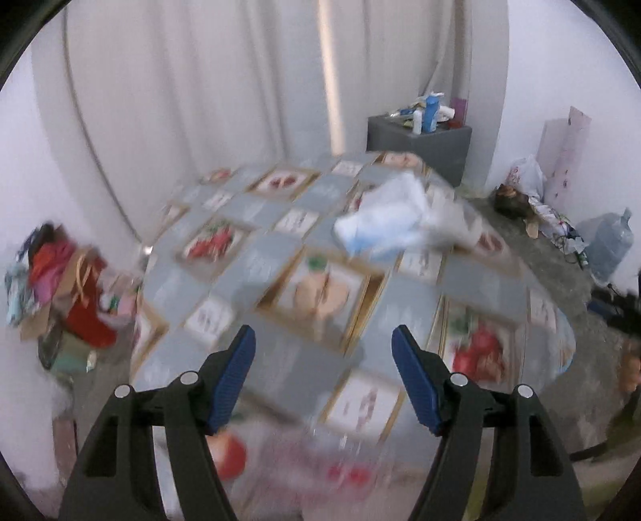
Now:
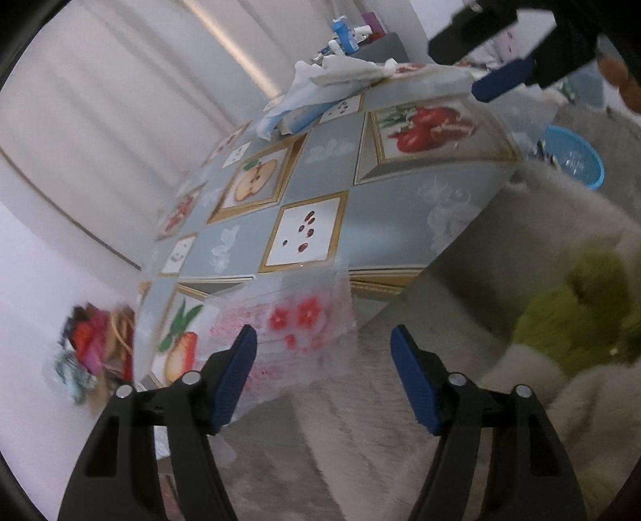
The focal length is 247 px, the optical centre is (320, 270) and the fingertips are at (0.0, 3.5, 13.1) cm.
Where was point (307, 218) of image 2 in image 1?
[370, 393]
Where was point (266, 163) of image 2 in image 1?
[337, 283]
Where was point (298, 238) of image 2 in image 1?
[359, 409]
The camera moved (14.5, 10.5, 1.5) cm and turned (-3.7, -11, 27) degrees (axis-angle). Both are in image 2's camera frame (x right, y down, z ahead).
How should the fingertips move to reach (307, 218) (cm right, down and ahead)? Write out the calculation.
Match in image 1: (370, 393)
Lens distortion: too large to triangulate
Depth ≈ 18.7 cm
Right of the camera = (x − centre x) × depth ÷ focal length = (307 − 320) × 18.7 ÷ 247 = -1.0 cm
Down from the camera = (y − centre y) × depth ÷ focal length = (218 − 270) × 18.7 ÷ 247 = -3.9 cm
From the fingertips = (right, down, depth) − fingertips = (-1.0, -3.9, 18.7) − (0.0, 3.5, 13.1) = (-1.0, -7.4, 5.6) cm
Would the fingertips close on that exact spot? no
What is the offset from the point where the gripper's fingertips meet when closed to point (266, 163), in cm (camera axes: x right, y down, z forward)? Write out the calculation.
Match in image 1: (337, 283)
Lens distortion: small
With the camera's turn undone = (337, 283) rotated by (3.7, 11, -27) degrees = (385, 247)
Disparity in x = 385 − 266 = 119 px
Pixels from centre = 385 − 320 = 65 px
Depth = (focal length × move right − pixels from centre × move ahead) ÷ disparity = (247 × 14.5 − 65 × 1.5) ÷ 119 = (3581.5 − 97.5) ÷ 119 = 3484 ÷ 119 = 29.3 cm
Right of the camera ≈ -7.0 cm
Down from the camera ≈ -13.8 cm
From the fingertips = (right, down, depth) − fingertips = (-7.0, -13.8, 29.3) − (0.0, 3.5, 13.1) = (-7.0, -17.3, 16.2) cm
Would the fingertips close on that exact spot? no
